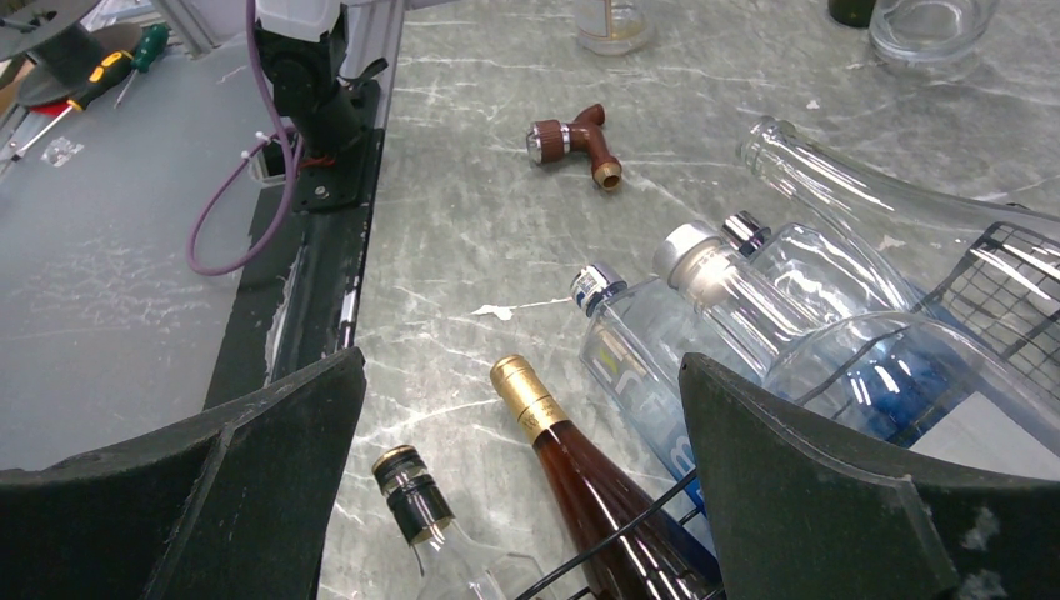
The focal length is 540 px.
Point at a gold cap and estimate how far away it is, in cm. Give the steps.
Location: (535, 409)
Opposite edges: (508, 406), (542, 384)
Size in the image = √((542 - 508)² + (406 - 384)²) = 40 px
Real size ≈ 2.6 cm
Distance = focal length · real size / size in the image = 540 · 2.6 / 40 = 35.1 cm
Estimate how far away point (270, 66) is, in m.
0.474
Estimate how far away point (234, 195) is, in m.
0.575
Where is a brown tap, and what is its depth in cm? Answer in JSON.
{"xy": [554, 138], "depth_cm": 50.0}
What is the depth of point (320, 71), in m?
0.488
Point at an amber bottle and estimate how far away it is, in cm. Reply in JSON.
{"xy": [656, 565], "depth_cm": 27.2}
